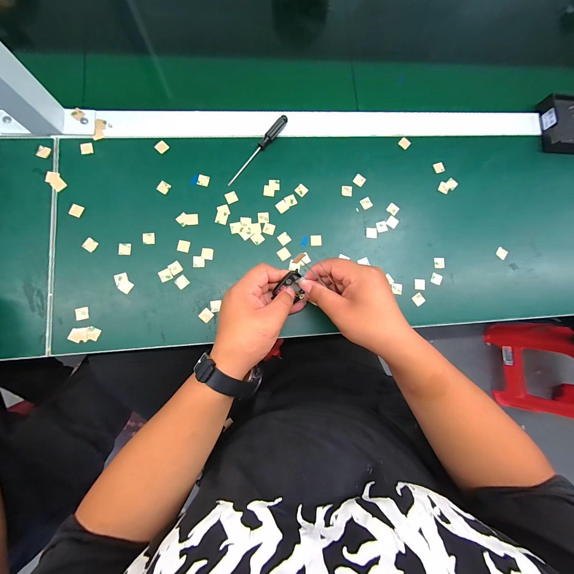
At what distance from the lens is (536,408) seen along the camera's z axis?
96.5 cm

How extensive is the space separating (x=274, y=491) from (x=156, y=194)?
391mm

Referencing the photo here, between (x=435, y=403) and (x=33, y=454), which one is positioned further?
(x=33, y=454)

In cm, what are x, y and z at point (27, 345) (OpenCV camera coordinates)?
(-32.9, 7.4, 31.6)

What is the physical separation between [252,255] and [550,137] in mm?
515

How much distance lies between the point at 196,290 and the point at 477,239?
0.42m

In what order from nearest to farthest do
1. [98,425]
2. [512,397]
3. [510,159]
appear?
1. [510,159]
2. [98,425]
3. [512,397]

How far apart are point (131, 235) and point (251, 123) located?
0.24 meters

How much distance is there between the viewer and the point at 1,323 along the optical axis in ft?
1.04

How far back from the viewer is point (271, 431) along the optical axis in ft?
1.01

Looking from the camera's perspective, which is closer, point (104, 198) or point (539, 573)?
point (539, 573)

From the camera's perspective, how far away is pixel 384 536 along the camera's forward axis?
0.19m

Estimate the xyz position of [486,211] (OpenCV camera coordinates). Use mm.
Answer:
(313, -118, 391)

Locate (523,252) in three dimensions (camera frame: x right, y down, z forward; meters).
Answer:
(0.366, -0.053, 0.387)

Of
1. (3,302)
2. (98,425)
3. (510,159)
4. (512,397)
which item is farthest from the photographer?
(512,397)

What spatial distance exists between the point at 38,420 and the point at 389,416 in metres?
0.62

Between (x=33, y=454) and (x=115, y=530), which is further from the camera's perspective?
(x=33, y=454)

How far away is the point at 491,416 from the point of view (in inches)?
10.67

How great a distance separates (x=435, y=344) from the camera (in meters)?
1.07

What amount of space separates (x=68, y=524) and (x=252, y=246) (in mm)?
355

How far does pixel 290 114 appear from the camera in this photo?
37.2cm

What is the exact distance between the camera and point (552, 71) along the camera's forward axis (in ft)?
1.31

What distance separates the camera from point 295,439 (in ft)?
0.95
